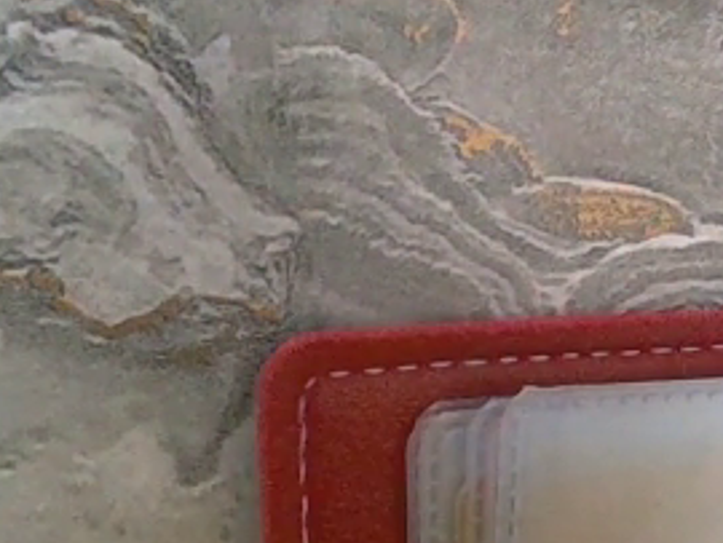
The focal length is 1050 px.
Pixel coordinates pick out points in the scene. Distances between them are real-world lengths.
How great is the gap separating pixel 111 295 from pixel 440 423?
0.029 m

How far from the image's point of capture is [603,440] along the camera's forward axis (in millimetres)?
87

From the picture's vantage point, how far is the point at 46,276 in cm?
8.5

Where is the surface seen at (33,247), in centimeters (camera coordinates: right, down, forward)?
(-2.5, -0.2, 8.5)

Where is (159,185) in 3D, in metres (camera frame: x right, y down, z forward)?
(-0.016, -0.007, 0.086)

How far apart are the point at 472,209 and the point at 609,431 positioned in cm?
2.2

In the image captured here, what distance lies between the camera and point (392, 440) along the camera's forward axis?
0.087m

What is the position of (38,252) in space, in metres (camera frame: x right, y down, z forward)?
(-0.025, -0.001, 0.085)

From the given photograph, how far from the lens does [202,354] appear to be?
0.291ft

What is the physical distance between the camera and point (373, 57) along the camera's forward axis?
8.8cm

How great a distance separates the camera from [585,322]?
0.092 meters

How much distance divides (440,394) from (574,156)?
0.024 meters

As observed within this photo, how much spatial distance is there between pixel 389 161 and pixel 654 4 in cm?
2.8

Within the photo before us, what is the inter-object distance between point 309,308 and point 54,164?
0.023 meters

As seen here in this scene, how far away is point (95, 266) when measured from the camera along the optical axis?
8.6 cm

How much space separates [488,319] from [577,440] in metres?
0.013

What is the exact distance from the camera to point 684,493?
0.290ft

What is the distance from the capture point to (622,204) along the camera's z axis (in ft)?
0.307
